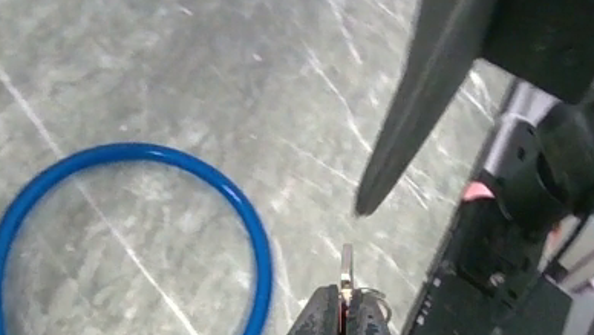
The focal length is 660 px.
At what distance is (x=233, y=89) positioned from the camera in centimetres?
54.5

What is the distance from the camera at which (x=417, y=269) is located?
518 mm

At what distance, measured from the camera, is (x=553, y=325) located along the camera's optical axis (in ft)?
1.746

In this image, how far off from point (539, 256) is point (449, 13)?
442 mm

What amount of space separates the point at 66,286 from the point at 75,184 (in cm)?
7.2

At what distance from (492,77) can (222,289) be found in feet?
1.229

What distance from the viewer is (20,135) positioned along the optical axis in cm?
46.4

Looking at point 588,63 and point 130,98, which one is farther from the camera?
point 130,98

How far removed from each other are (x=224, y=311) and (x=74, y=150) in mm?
149

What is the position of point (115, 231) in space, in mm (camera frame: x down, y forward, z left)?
(43, 451, 118)

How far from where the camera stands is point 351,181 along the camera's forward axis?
540 millimetres

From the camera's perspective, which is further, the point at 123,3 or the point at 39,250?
the point at 123,3

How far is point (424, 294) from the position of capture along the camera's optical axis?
506mm

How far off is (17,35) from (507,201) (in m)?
0.401

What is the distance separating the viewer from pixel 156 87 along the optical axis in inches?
20.50

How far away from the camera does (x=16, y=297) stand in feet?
1.342

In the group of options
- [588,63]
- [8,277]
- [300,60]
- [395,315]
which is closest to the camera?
[588,63]

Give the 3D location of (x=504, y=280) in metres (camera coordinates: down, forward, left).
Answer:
(0.094, 0.529, -0.173)

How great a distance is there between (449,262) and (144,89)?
27.2cm

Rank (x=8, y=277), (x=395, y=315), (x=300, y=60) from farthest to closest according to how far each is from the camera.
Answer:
(x=300, y=60) > (x=395, y=315) > (x=8, y=277)

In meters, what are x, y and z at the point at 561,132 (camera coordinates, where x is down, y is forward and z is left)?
(-0.027, 0.484, -0.200)

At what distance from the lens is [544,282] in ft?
1.808
